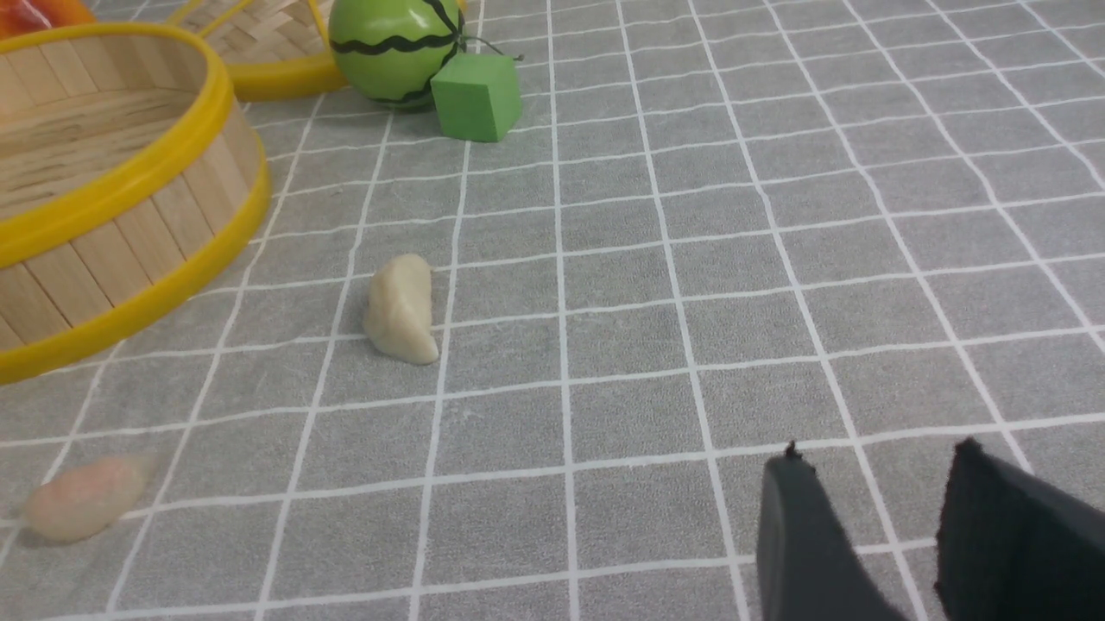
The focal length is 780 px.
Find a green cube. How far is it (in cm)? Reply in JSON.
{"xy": [477, 96], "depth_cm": 41.1}
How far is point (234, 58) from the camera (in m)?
0.518
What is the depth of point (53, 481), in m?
0.281
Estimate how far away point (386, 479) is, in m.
0.272
